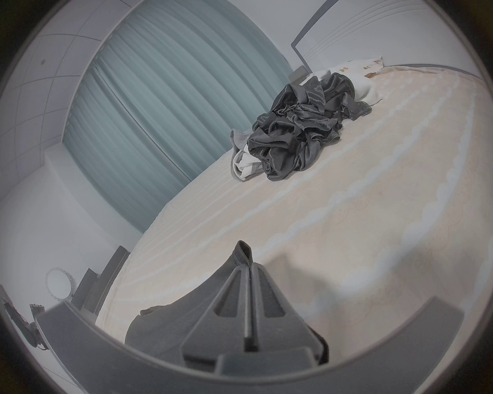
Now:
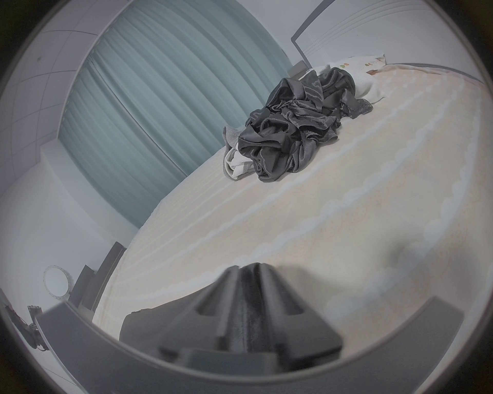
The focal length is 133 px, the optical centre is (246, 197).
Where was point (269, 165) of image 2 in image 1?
[278, 164]
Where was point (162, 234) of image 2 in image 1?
[170, 235]
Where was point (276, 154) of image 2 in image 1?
[284, 154]
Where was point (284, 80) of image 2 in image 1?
[288, 86]
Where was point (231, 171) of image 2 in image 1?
[239, 173]
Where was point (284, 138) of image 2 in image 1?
[291, 138]
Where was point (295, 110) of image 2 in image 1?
[299, 114]
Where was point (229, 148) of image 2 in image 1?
[236, 150]
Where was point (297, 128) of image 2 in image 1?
[302, 130]
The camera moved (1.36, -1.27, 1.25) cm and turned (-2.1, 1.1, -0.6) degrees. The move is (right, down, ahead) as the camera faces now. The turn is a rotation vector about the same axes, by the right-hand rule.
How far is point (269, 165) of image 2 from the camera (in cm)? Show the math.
Same point in image 1: (278, 164)
Lens distortion: small
Corrected for the turn = (278, 164) rotated by (2.1, -1.1, 0.6) degrees = (276, 159)
Shift in x = 276 - 269 = 7 px, too small to triangulate
Depth ~ 19.5 cm
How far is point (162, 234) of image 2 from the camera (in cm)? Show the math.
Same point in image 1: (170, 235)
Lens distortion: too large to triangulate
Depth ~ 41.9 cm
